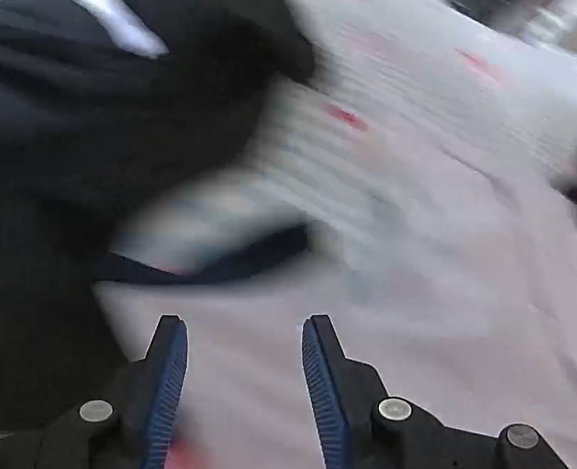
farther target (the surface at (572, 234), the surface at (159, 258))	the surface at (572, 234)
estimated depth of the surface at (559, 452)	19cm
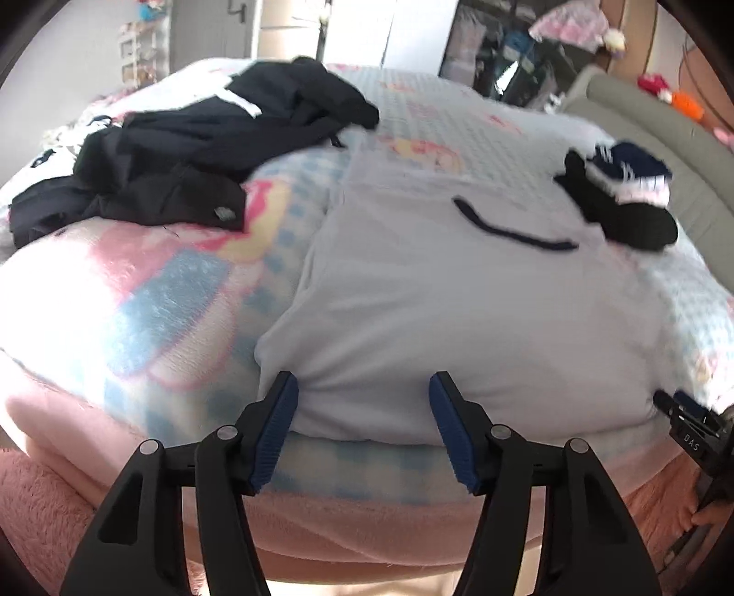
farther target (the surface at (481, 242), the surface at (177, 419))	the surface at (481, 242)
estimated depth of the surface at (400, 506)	10cm
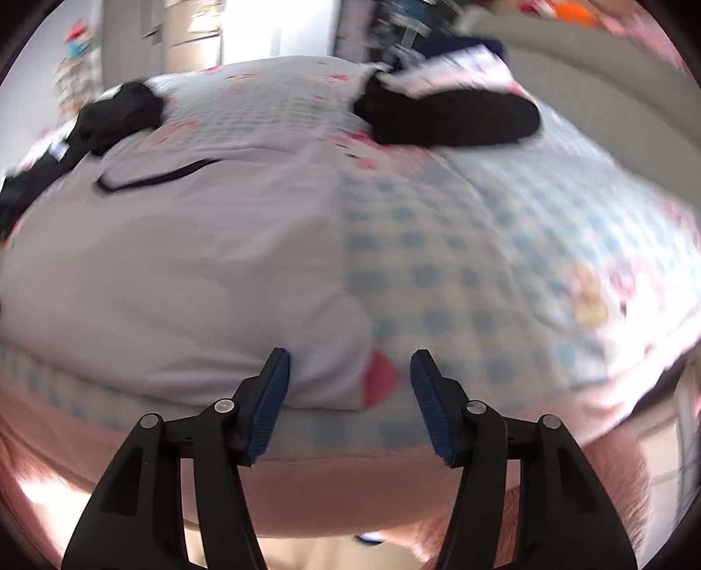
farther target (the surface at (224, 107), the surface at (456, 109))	the surface at (224, 107)
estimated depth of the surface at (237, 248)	14cm
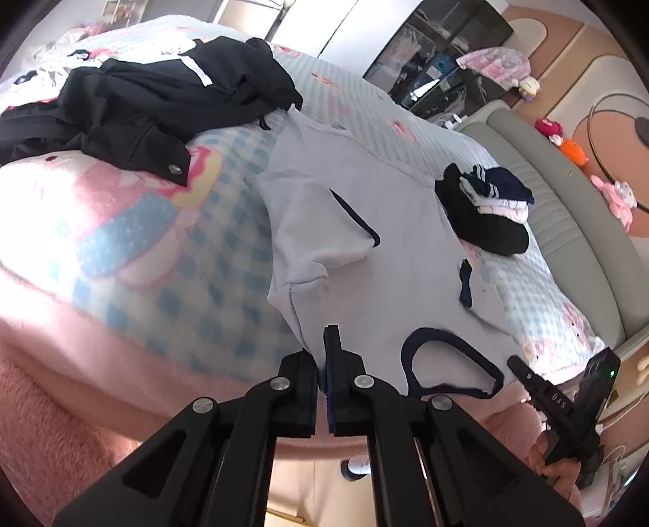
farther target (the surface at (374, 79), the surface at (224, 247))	the surface at (374, 79)
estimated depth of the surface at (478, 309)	29cm
